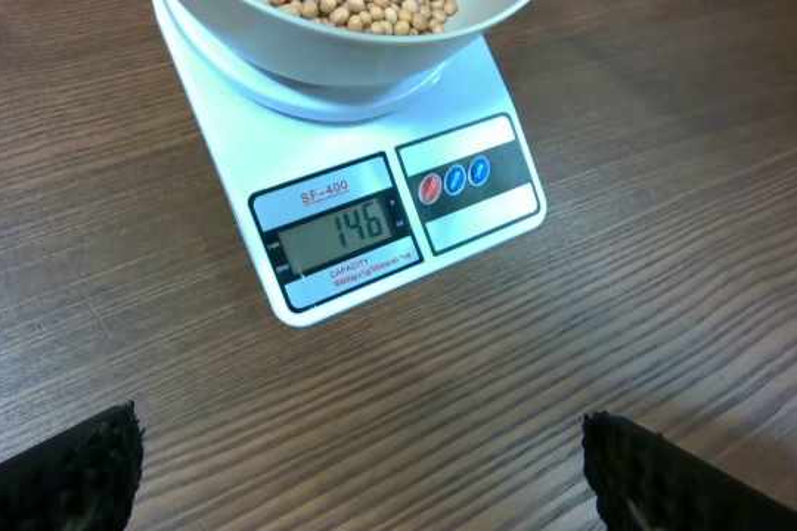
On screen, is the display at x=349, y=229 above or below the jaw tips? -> The display at x=349, y=229 appears above the jaw tips in the picture.
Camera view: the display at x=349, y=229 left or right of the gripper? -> Left, as far as I can tell.
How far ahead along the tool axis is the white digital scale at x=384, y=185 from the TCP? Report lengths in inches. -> 5.8 inches along the approach axis.
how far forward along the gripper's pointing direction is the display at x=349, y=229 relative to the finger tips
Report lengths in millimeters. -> 133 millimeters in the pointing direction.
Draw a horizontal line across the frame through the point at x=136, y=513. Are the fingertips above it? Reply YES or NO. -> YES.
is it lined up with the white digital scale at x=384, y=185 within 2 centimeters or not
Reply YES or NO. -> YES
